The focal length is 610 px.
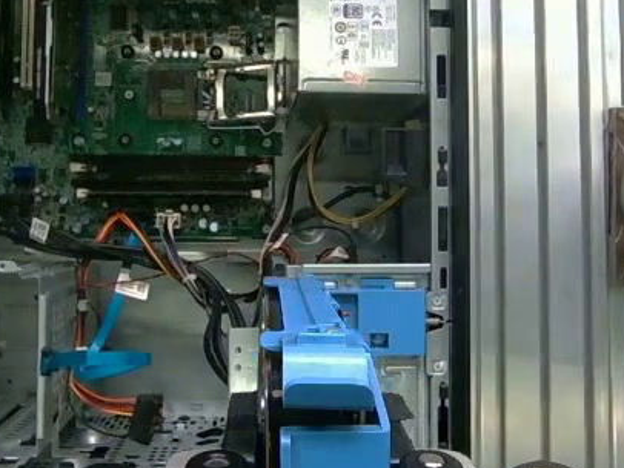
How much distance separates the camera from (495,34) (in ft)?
1.80

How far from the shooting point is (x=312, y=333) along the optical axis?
142 millimetres

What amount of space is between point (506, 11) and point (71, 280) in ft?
1.43

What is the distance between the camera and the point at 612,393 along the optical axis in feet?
1.85

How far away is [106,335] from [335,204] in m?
0.21

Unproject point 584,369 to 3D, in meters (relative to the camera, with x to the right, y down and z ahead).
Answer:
(0.240, 0.119, 0.562)

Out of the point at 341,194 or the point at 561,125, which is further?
the point at 561,125

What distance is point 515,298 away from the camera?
554 millimetres

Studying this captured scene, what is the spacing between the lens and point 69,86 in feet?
1.50

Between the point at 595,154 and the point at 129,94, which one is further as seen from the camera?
the point at 595,154

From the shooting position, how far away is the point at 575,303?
1.835 feet

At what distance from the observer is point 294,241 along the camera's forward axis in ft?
1.67

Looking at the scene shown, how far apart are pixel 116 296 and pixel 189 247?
8.2 centimetres

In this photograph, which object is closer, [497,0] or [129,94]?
[129,94]

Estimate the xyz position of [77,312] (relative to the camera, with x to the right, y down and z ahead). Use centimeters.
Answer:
(-17.1, 5.7, 44.0)

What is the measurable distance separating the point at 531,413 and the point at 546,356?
0.05 meters

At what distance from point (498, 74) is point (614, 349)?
0.869 ft

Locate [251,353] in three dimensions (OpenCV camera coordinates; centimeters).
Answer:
(-3.6, 7.1, 36.6)

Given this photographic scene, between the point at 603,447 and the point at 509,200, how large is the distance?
23.3cm

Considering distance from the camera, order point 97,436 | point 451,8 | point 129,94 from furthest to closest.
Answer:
point 129,94 → point 97,436 → point 451,8

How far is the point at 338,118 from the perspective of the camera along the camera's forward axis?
0.47 m

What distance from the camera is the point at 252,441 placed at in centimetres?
12.8

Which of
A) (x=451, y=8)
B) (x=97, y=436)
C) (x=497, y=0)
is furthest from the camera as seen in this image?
(x=497, y=0)
